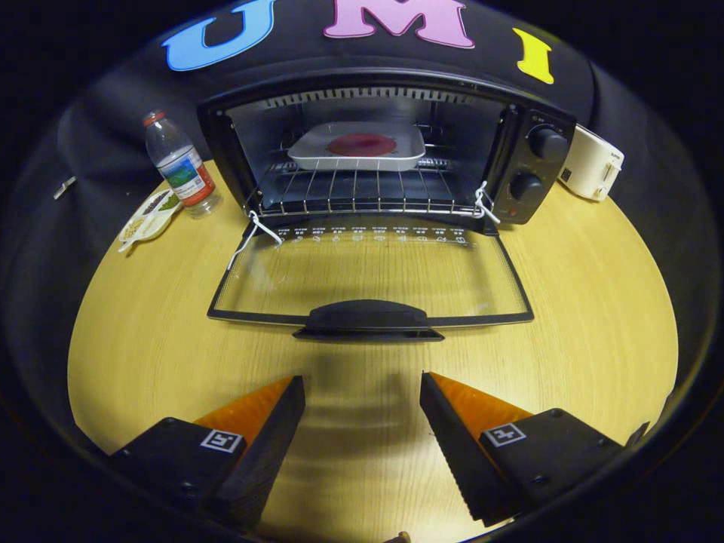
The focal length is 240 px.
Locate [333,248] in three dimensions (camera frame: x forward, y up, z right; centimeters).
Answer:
(23.5, 2.6, -2.8)

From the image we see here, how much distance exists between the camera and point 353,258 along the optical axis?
228 mm

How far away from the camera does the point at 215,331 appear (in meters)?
0.203

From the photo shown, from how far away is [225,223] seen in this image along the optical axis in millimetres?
274

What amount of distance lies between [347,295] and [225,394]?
6.58 inches

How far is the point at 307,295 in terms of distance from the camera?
21.4cm

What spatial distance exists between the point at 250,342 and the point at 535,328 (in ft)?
0.885

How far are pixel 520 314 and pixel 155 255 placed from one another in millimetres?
454

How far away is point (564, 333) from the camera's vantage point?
175mm

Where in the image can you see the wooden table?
(589, 324)

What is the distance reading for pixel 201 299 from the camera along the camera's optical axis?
0.220m

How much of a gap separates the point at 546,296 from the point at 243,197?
1.117 ft

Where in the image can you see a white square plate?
[359,147]

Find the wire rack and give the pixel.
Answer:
(363, 192)

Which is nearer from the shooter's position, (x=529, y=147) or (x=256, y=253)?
(x=529, y=147)

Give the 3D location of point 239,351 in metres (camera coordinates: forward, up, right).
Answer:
(0.194, -0.086, -0.115)

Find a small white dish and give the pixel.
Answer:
(149,217)

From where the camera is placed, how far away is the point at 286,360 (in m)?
0.189

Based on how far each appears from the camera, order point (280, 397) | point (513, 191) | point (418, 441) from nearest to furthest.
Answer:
point (280, 397), point (418, 441), point (513, 191)

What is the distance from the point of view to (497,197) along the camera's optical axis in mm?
203

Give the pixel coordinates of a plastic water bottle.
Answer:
[180, 166]

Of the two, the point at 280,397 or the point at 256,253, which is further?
the point at 256,253

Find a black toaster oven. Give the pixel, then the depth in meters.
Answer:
(537, 162), 0.158 meters
